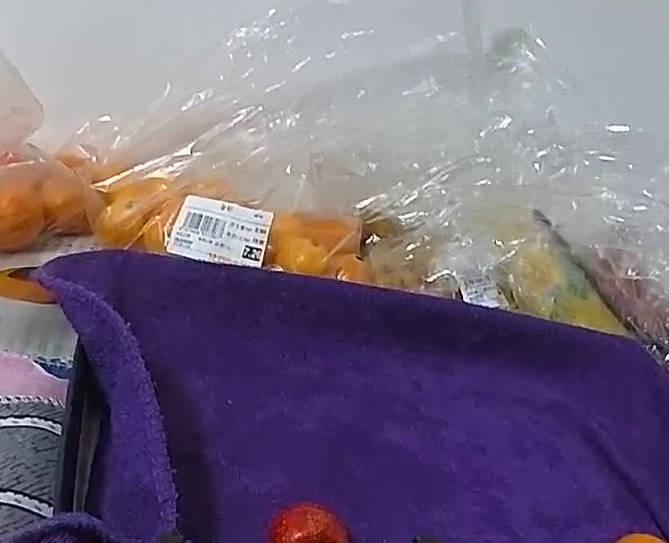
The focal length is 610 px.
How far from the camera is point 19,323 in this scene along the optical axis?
0.254m

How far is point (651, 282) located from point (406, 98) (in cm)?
20.9

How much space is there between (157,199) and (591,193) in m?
0.279

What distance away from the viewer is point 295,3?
1.088ft

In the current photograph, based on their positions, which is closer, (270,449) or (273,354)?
(270,449)

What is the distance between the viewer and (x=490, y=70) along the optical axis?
0.416 metres

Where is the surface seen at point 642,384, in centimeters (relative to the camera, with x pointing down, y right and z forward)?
(6.1, 19.2, 33.9)

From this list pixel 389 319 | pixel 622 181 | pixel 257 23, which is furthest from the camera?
pixel 622 181

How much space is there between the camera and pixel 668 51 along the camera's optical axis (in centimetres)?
45.4

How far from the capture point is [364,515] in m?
0.209

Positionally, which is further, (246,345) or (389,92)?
(389,92)

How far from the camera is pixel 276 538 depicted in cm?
17.1

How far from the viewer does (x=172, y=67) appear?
37.9 cm

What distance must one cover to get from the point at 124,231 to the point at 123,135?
65 millimetres

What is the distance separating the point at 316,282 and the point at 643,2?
0.385 metres

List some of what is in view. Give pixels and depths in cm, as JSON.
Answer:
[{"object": "red fruit", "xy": [308, 540], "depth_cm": 16.9}, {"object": "purple towel", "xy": [410, 405], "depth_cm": 28.1}]

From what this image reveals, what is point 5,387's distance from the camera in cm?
21.4

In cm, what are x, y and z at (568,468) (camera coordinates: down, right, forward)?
(9.3, 11.8, 27.5)
